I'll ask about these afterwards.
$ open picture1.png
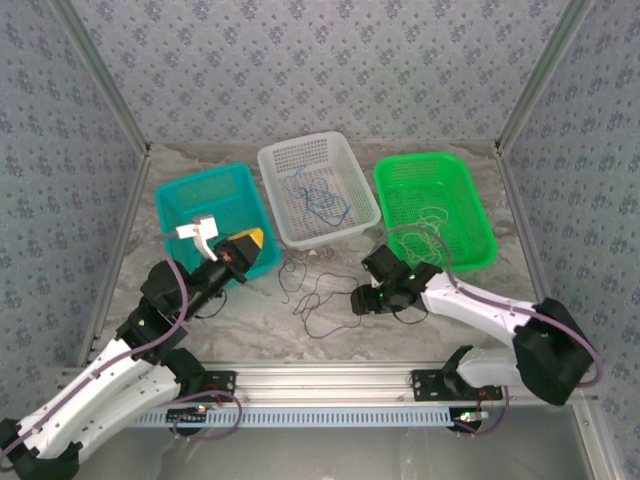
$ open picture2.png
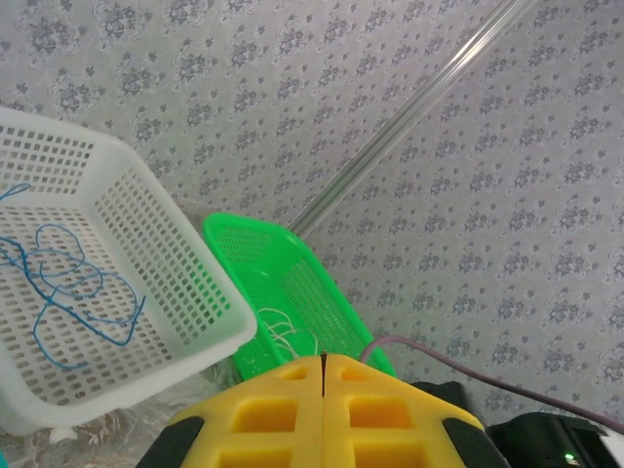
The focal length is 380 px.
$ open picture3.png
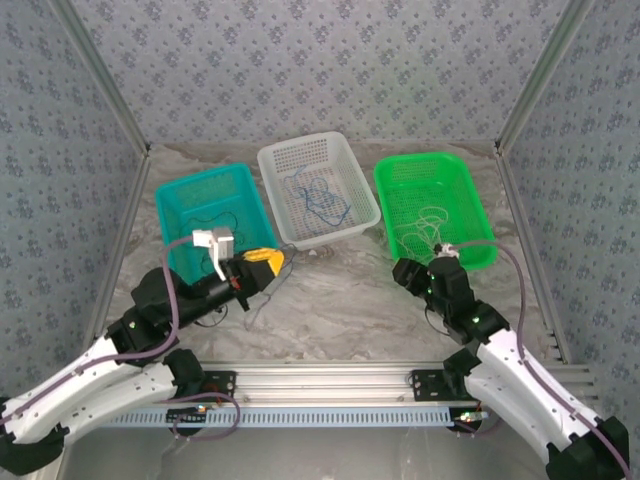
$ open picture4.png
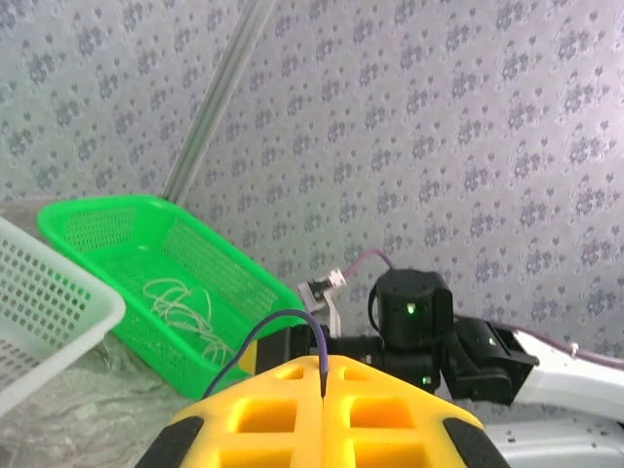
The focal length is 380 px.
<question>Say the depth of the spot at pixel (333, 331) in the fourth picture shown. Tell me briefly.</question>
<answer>416 mm.</answer>
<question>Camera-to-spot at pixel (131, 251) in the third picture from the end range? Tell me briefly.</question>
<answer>Close to 513 mm.</answer>
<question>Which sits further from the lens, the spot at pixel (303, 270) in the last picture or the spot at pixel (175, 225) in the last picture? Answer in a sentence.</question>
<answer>It's the spot at pixel (303, 270) in the last picture.</answer>
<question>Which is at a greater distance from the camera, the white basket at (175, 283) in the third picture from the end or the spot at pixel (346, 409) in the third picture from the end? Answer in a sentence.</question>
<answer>The white basket at (175, 283) in the third picture from the end is more distant.</answer>
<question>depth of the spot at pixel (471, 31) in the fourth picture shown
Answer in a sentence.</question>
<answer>The spot at pixel (471, 31) in the fourth picture shown sits about 683 mm away.</answer>
